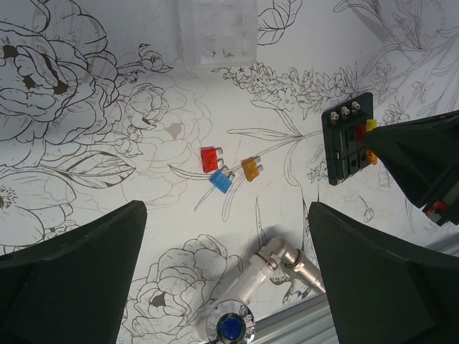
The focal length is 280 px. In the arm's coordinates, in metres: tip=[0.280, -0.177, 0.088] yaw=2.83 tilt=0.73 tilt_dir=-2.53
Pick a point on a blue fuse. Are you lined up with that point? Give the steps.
Blue fuse: pixel (221, 181)
Going straight down, the gripper lands at: (171, 166)
Offset right in the image ~ 0.042 m
Offset up in the image ~ -0.019 m
Image right, in the arm's axes = (cos(yaw), sin(yaw)) = (cos(2.83), sin(2.83)) = (-0.952, 0.307)
Image up, in the arm's axes = (-sin(yaw), cos(yaw)) = (-0.307, -0.952)
Move = offset right * image right + offset up * image up = 0.042 * (-0.952, 0.307) + (-0.019) * (-0.307, -0.952) = (-0.034, 0.031) m
Target = tip + move = (0.280, -0.177) + (-0.034, 0.031) = (0.246, -0.146) m
Length of the move = sqrt((-0.034)**2 + 0.031**2) = 0.046 m
Lined up (within 0.02 m)? 0.046 >= 0.02, so no
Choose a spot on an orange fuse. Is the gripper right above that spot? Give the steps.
Orange fuse: pixel (250, 168)
Going straight down, the gripper lands at: (171, 166)
Offset right in the image ~ 0.071 m
Offset up in the image ~ -0.012 m
Image right, in the arm's axes = (cos(yaw), sin(yaw)) = (cos(2.83), sin(2.83)) = (-0.952, 0.307)
Image up, in the arm's axes = (-sin(yaw), cos(yaw)) = (-0.307, -0.952)
Move = offset right * image right + offset up * image up = 0.071 * (-0.952, 0.307) + (-0.012) * (-0.307, -0.952) = (-0.064, 0.033) m
Target = tip + move = (0.280, -0.177) + (-0.064, 0.033) = (0.216, -0.144) m
Length of the move = sqrt((-0.064)**2 + 0.033**2) = 0.072 m
Lined up (within 0.02 m)? 0.072 >= 0.02, so no
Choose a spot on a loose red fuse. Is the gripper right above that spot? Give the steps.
Loose red fuse: pixel (209, 158)
Going straight down, the gripper lands at: (171, 166)
Offset right in the image ~ 0.031 m
Offset up in the image ~ 0.004 m
Image right, in the arm's axes = (cos(yaw), sin(yaw)) = (cos(2.83), sin(2.83)) = (-0.952, 0.307)
Image up, in the arm's axes = (-sin(yaw), cos(yaw)) = (-0.307, -0.952)
Move = offset right * image right + offset up * image up = 0.031 * (-0.952, 0.307) + 0.004 * (-0.307, -0.952) = (-0.031, 0.006) m
Target = tip + move = (0.280, -0.177) + (-0.031, 0.006) = (0.249, -0.171) m
Length of the move = sqrt((-0.031)**2 + 0.006**2) = 0.032 m
Lined up (within 0.02 m)? 0.032 >= 0.02, so no
